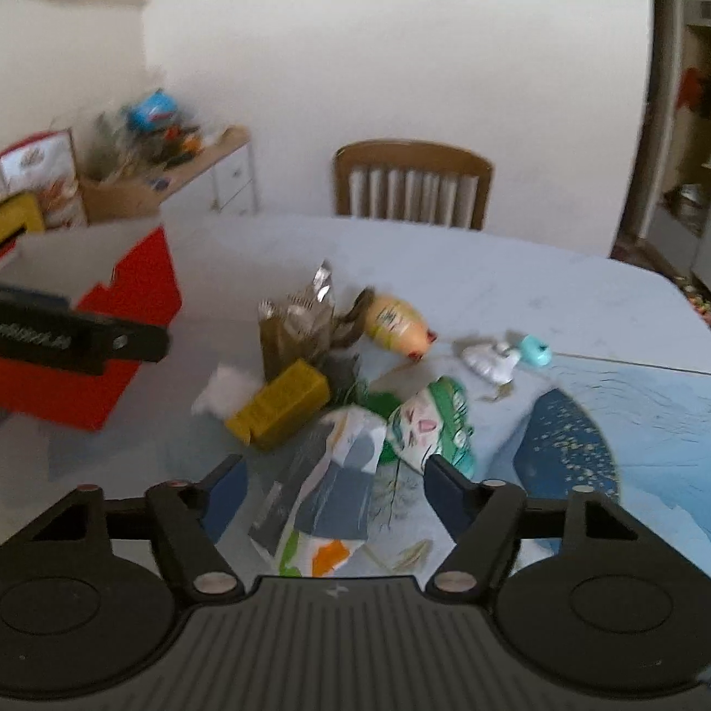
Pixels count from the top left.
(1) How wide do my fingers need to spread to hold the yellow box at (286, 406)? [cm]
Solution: Roughly 4.4cm.
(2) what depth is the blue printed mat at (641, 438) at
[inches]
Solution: Roughly 12.1in.
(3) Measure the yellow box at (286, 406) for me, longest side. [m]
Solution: Roughly 0.081m.
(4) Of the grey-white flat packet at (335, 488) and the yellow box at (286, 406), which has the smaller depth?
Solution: The grey-white flat packet.
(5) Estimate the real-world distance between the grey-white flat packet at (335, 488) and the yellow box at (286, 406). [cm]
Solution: Roughly 10.2cm.
